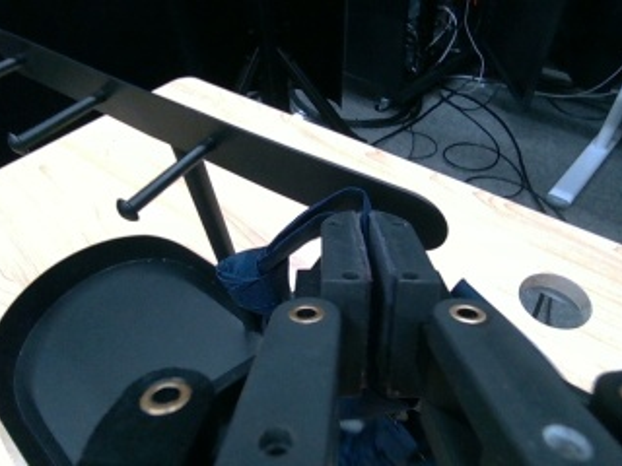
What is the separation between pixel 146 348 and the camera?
1.009ft

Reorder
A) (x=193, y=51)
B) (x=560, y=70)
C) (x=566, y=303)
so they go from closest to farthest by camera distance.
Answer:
(x=566, y=303) < (x=193, y=51) < (x=560, y=70)

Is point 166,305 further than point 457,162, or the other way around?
point 457,162

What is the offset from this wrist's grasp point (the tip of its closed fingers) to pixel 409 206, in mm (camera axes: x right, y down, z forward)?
(13, -14, 2)

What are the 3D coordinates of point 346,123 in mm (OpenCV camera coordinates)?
(140, -424, 1625)

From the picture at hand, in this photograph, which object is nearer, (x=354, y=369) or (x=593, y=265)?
(x=354, y=369)

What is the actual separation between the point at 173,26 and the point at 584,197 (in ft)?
4.371

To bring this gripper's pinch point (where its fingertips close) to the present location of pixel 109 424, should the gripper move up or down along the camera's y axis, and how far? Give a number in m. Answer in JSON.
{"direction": "down", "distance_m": 0.018}

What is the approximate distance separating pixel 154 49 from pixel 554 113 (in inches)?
56.61

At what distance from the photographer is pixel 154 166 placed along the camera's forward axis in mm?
467

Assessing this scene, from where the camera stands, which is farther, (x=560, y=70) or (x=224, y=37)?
(x=560, y=70)

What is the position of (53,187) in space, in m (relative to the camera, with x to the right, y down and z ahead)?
(-0.272, -0.048, 0.456)

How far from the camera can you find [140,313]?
32.9 centimetres

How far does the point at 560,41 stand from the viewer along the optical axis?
1.689 metres

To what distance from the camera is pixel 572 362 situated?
0.271 metres

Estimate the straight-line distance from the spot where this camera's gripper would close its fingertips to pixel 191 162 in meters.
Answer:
0.077

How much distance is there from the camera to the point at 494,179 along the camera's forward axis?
4.471 feet

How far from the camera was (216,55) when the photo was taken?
4.569 ft

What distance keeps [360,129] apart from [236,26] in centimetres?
56.5

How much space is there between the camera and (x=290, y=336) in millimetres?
66

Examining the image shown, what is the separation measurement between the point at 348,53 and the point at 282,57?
0.947 ft

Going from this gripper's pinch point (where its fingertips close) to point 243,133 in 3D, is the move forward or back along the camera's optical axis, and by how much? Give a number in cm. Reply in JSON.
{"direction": "forward", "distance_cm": 3.1}

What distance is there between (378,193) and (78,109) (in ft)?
0.462

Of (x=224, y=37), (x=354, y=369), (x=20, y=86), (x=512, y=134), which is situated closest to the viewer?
(x=354, y=369)

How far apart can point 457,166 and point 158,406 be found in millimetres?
1493

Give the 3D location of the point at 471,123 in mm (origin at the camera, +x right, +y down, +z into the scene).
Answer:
(615, -421, 1591)

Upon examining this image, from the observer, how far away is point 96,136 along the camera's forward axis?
51.9cm
